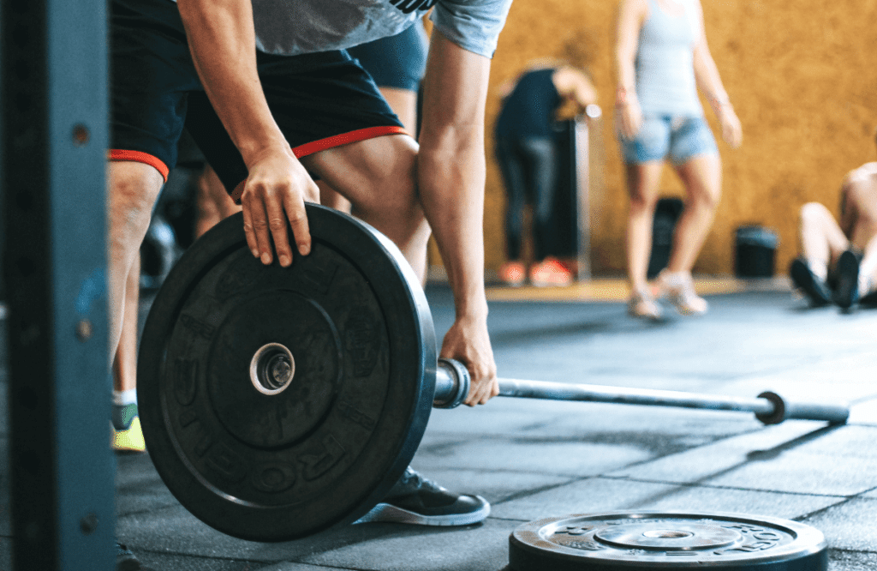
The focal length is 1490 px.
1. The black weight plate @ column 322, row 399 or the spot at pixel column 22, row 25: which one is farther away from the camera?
It would be the black weight plate @ column 322, row 399.
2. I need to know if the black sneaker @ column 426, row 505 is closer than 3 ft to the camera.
No
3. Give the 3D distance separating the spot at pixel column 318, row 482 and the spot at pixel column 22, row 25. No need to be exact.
approx 2 ft
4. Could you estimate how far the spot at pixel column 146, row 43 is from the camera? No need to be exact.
Close to 8 ft.
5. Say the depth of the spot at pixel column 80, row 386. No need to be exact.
The camera is 5 ft from the spot at pixel column 80, row 386.
